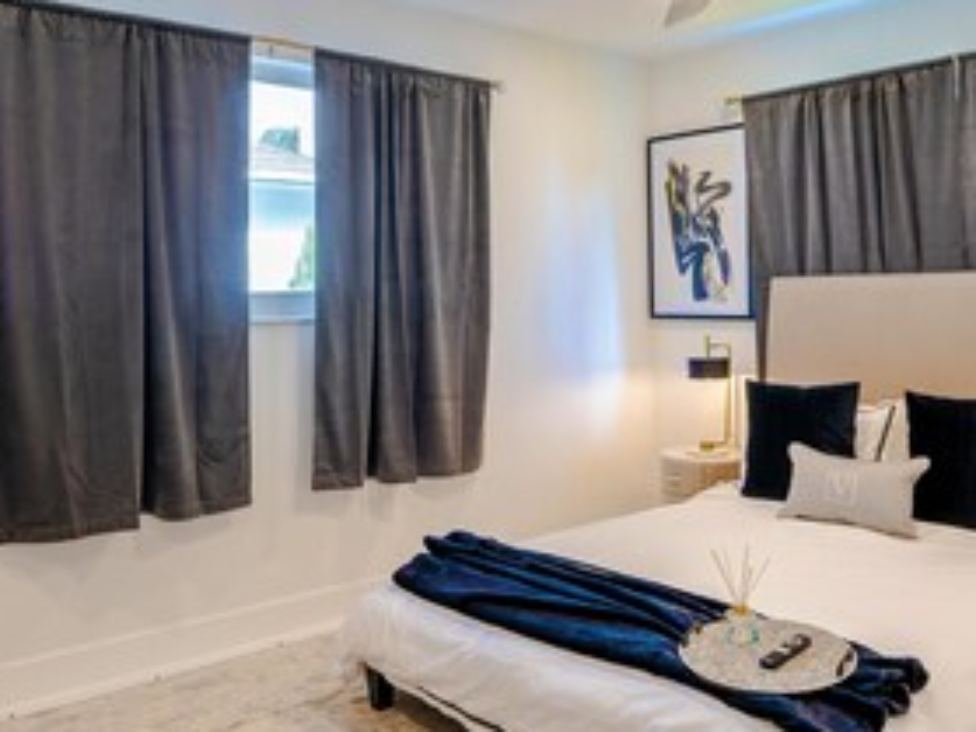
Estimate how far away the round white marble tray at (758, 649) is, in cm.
220.1
